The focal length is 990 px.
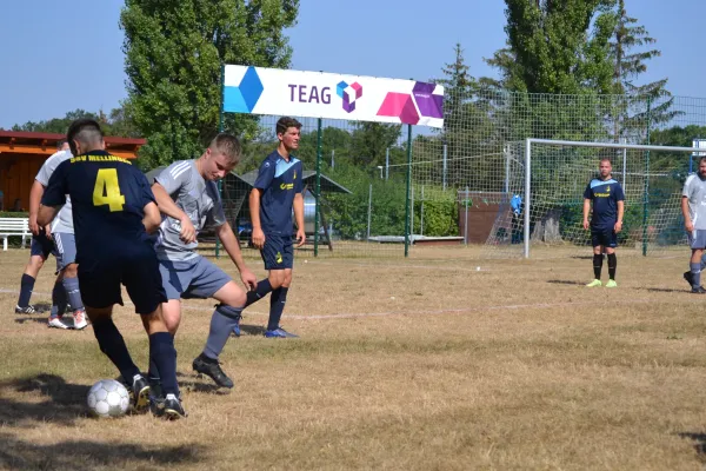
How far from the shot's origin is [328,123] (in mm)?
23000

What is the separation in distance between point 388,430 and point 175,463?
1.24 metres

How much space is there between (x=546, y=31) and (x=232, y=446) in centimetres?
3531

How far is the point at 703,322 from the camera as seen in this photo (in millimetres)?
10164

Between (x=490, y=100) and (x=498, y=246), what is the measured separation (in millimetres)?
3643

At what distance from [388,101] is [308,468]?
1943 cm

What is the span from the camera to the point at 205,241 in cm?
2511

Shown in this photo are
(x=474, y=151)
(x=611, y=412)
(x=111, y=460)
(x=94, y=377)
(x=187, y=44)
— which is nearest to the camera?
(x=111, y=460)

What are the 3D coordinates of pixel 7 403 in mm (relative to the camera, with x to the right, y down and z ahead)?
(-2149, 1043, 6160)

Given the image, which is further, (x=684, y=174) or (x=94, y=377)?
(x=684, y=174)

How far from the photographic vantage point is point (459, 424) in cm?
552

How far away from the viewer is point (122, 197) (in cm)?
555

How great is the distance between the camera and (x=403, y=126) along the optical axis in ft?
78.9

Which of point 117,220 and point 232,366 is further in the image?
point 232,366

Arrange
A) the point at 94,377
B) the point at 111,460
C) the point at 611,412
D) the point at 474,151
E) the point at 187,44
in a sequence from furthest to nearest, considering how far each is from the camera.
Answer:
the point at 187,44
the point at 474,151
the point at 94,377
the point at 611,412
the point at 111,460

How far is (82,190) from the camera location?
554cm

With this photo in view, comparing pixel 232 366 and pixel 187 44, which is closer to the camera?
pixel 232 366

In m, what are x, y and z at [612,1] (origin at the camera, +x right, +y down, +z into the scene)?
(10.07, -9.06, 38.41)

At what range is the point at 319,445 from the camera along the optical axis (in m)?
5.07

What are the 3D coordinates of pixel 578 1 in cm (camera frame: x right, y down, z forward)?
(859, -891, 3775)

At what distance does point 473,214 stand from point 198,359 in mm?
31327

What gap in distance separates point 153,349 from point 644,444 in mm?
2804

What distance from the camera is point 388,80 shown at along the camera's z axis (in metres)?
23.6
